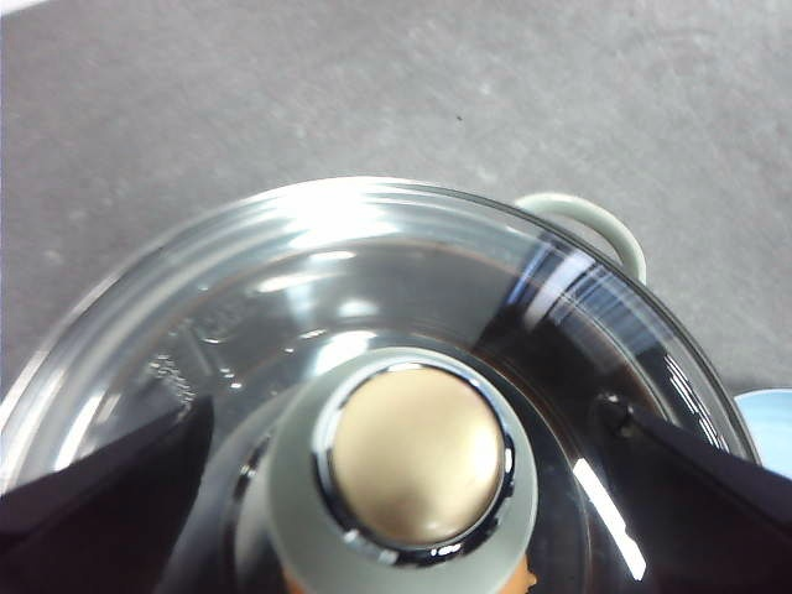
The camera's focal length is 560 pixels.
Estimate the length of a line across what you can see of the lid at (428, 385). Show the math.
Real size ~ 23.5 cm
Edges: (16, 383), (720, 387)
Size in the image = sqrt((720 - 16)**2 + (387 - 383)**2) = 704 px
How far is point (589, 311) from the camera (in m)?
0.223
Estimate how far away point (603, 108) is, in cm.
45.9
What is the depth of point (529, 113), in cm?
44.7
